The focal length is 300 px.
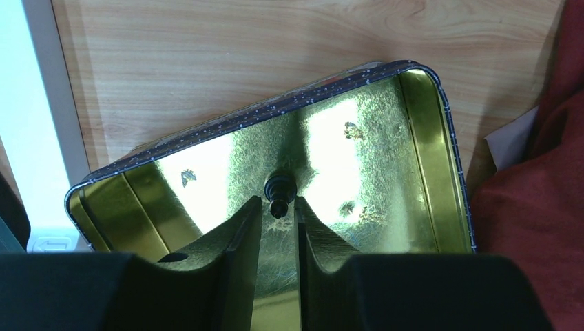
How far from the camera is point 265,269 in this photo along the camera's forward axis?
20.3 centimetres

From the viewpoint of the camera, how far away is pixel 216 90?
16.5 cm

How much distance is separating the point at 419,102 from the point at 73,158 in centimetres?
18.8

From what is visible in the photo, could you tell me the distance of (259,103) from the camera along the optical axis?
0.163 meters

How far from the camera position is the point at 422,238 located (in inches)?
7.65

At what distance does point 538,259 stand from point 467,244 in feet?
0.179

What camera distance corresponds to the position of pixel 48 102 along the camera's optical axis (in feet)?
0.485

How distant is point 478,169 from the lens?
0.182 m

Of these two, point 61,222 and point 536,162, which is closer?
point 536,162

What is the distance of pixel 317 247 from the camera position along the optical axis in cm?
8.3

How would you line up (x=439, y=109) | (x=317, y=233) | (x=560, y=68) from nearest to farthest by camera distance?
(x=317, y=233)
(x=439, y=109)
(x=560, y=68)

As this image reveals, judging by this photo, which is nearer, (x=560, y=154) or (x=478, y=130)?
(x=560, y=154)

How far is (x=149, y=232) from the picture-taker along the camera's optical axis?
0.600 feet

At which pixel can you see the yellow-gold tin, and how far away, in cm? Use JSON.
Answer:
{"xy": [413, 138], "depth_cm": 17.0}

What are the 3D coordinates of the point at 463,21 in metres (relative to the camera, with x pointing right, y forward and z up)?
(0.092, 0.154, 0.075)

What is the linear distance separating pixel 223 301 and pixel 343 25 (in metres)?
0.142

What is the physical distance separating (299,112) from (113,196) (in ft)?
0.363

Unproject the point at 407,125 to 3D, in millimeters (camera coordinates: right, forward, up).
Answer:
(67, 168, 22)
